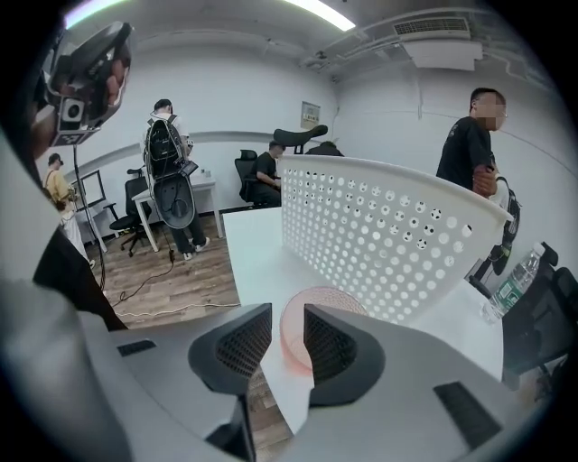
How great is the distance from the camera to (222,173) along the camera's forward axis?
2.155 meters

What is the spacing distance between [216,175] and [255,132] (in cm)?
101.6

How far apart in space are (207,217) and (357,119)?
11.743 feet

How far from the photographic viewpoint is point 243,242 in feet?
1.326

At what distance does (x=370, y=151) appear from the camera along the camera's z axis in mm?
2123

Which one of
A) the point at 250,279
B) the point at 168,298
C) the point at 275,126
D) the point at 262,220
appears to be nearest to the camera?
the point at 250,279

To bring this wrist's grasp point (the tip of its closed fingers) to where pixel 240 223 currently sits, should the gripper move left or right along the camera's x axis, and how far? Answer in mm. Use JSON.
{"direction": "left", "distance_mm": 169}

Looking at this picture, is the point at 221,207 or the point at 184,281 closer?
the point at 184,281

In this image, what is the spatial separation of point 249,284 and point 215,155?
8.154 feet

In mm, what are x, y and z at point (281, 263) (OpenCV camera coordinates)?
(-16, 68, 337)

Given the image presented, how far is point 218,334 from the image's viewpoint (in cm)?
5.9

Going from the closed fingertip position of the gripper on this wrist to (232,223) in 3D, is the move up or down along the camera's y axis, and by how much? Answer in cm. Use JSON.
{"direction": "up", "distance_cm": 10.2}

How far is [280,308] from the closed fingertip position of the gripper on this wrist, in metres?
0.152

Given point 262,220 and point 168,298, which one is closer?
point 262,220

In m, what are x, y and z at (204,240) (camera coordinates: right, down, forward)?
(-1.041, 0.054, 1.559)

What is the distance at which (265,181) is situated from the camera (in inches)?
72.19

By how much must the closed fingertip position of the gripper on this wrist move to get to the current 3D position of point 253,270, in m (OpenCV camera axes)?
(-0.074, 0.028, 0.207)

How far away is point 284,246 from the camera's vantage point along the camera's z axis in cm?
39.3

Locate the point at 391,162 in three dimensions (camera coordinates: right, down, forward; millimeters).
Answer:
(1807, -1278, 1866)

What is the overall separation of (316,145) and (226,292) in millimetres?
3230

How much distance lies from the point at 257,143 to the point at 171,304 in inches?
105.01

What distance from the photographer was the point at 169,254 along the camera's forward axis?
139.1cm

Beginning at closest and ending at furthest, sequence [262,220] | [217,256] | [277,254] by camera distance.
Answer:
[277,254]
[262,220]
[217,256]

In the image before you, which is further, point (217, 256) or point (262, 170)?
point (262, 170)

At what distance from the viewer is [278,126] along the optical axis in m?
2.120

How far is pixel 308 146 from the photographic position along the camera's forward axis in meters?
2.634

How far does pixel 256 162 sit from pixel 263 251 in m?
1.856
